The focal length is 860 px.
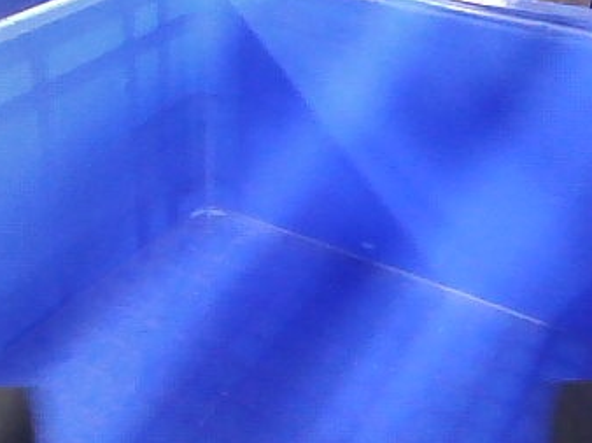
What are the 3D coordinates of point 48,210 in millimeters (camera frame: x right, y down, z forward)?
(-117, -5, 409)

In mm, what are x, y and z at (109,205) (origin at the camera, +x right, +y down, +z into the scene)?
(-97, -8, 451)

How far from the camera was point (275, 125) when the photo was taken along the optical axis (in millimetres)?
482

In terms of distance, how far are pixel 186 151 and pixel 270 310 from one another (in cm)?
11.0

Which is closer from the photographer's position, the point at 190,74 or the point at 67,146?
the point at 67,146

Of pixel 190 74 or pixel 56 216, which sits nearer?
pixel 56 216

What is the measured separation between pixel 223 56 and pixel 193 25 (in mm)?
24

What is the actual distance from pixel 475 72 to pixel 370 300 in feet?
0.43

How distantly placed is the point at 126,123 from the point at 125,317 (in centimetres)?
10.0

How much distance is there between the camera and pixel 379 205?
1.555ft

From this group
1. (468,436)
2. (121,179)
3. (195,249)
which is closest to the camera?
(468,436)

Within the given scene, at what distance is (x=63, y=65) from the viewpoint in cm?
38.7

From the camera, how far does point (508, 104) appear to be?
1.344 feet

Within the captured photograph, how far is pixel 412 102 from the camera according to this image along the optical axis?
43.4 cm

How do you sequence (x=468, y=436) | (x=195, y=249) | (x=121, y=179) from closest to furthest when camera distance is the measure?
(x=468, y=436)
(x=121, y=179)
(x=195, y=249)

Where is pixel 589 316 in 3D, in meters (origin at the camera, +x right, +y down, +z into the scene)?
(0.146, 0.047, 0.436)

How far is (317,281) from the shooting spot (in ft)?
1.55

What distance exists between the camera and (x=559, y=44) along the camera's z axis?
38.7 centimetres

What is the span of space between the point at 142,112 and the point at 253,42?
2.75 inches

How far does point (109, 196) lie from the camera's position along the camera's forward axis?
44.9 cm

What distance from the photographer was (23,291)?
1.359ft

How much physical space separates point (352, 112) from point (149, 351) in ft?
0.53

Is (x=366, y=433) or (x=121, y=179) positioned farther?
(x=121, y=179)
